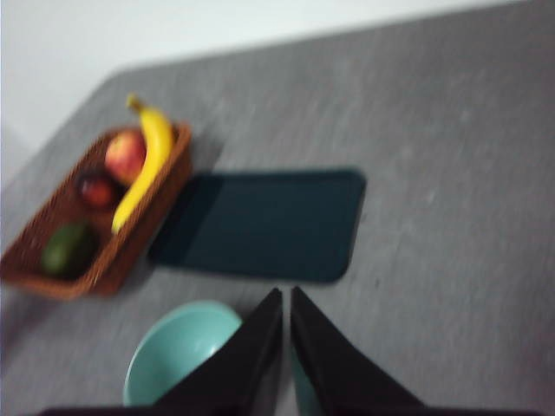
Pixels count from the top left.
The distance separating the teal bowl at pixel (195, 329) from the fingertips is 29.3 centimetres.
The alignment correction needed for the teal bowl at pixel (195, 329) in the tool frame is 8.8 centimetres to the left and 18.1 centimetres down.
